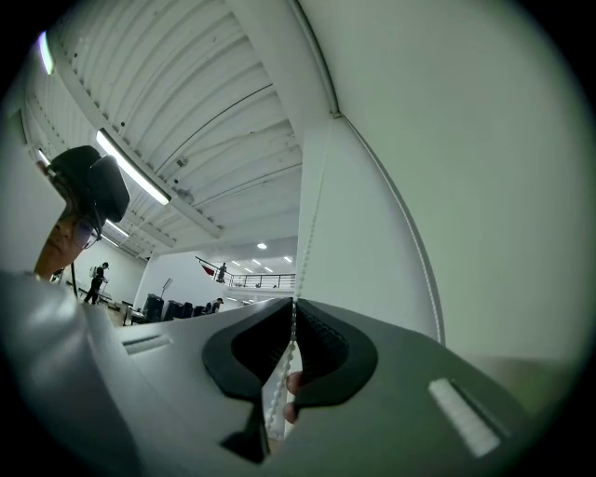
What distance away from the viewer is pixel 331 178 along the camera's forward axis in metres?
0.344

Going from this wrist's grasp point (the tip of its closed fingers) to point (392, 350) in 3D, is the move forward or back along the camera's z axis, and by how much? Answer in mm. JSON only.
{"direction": "back", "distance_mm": 64}

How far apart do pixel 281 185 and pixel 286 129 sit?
586mm

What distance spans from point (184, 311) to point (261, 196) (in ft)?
14.693

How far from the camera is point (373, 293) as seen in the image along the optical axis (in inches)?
7.09

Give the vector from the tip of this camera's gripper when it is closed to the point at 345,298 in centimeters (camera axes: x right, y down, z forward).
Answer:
(7.8, 4.5, 8.7)

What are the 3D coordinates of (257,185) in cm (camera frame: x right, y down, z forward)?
(-43.6, -51.4, 144.8)

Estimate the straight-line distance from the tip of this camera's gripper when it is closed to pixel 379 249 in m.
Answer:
0.176

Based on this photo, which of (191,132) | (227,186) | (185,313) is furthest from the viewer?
(185,313)

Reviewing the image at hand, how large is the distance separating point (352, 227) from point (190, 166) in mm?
1736

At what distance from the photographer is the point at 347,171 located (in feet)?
1.097

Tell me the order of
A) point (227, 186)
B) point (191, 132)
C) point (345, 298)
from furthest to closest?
point (227, 186)
point (191, 132)
point (345, 298)

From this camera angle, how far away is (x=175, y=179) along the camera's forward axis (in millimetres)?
1335

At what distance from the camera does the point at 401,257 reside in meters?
0.186

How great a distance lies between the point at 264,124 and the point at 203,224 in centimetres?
171.9

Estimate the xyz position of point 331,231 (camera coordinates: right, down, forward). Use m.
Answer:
(0.064, -0.003, 0.264)

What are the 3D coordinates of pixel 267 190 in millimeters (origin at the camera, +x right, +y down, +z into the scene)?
(-331, -473, 1496)

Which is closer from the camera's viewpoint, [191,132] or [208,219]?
[191,132]

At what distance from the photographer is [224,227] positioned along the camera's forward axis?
7.094ft

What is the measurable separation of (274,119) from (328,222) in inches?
41.66

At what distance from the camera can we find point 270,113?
836 mm

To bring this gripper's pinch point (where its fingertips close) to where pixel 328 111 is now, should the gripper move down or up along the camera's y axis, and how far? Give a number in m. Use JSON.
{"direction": "up", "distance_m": 0.692}

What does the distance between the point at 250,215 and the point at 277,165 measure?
0.883 meters

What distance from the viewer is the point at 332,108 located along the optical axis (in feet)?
1.817

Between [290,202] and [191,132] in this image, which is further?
[290,202]

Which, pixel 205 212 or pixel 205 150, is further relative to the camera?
pixel 205 212

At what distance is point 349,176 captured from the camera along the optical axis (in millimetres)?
322
